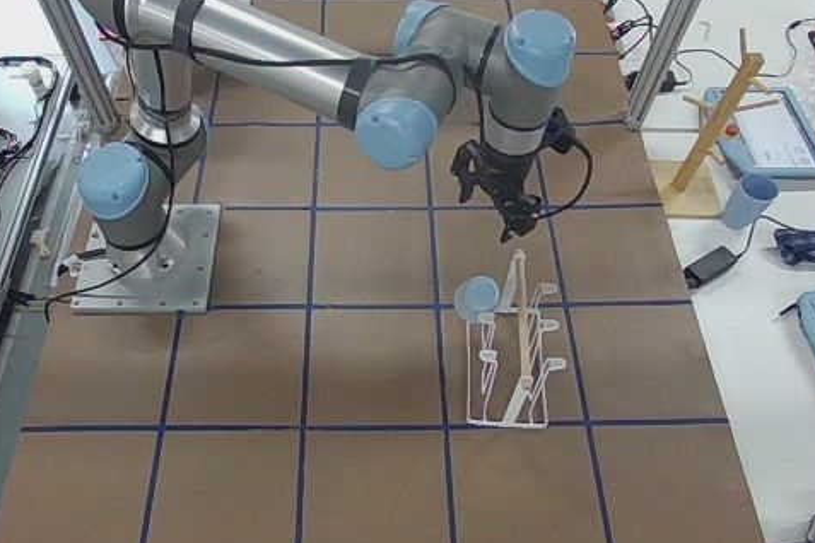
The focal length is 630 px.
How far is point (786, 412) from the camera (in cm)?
115.1
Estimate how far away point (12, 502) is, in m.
1.002
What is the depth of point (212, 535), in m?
0.977
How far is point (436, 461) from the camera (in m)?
1.030
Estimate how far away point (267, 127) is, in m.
1.408
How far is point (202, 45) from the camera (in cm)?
67.1
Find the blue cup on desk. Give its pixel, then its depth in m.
(752, 193), 1.296 m
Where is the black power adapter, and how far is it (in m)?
(723, 256), 1.304 m
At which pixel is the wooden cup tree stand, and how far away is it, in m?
(697, 188), 1.400 m
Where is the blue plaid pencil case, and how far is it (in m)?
(800, 248), 1.302 m
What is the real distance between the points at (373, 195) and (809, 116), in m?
1.073
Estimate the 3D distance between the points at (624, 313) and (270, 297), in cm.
65.8
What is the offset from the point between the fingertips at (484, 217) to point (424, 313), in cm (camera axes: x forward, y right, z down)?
22.1, -7.1, 13.6
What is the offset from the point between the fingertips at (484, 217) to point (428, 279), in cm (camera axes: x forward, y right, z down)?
25.7, -6.2, 6.9
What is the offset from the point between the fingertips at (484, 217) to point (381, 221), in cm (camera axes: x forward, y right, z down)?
33.0, -14.9, -5.5
